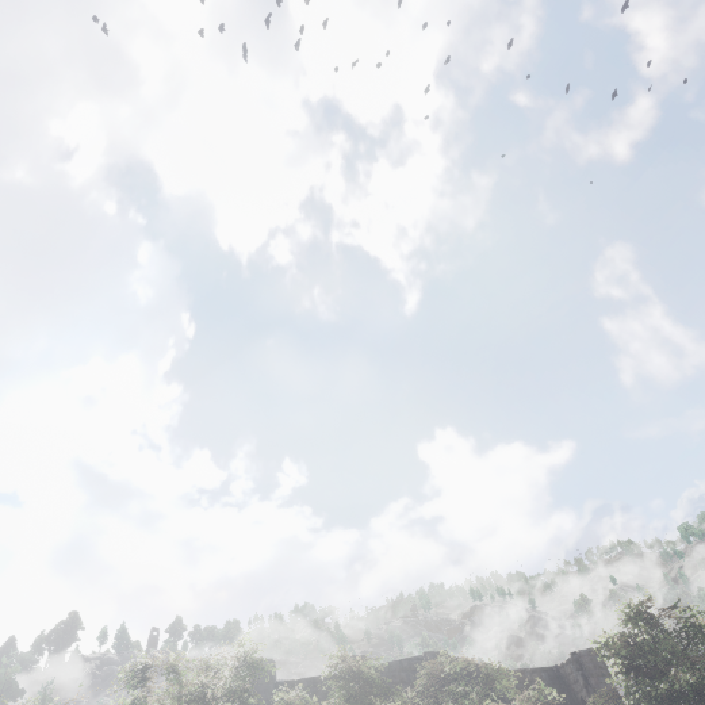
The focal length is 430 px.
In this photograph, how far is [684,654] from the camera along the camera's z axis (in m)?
16.5

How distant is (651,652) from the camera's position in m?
17.3

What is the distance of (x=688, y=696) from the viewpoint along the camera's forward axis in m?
16.1

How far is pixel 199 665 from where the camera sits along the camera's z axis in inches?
647

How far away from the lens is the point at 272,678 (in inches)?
907

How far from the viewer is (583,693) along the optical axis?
28814 mm

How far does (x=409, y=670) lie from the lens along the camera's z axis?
2374 centimetres

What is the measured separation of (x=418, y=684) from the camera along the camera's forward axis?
55.0ft

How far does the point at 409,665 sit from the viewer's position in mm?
23896
